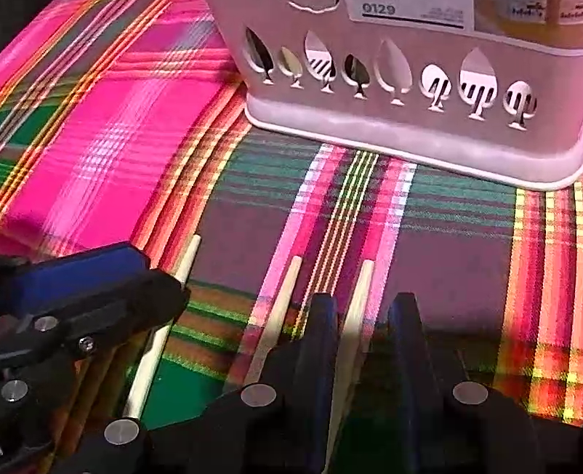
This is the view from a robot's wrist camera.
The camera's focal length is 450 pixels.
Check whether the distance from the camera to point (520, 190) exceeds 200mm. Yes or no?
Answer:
No.
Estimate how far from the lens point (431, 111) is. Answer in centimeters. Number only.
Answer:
13.9
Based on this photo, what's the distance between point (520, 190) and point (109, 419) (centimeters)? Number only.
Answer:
16.1
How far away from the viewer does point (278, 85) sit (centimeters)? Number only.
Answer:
16.9
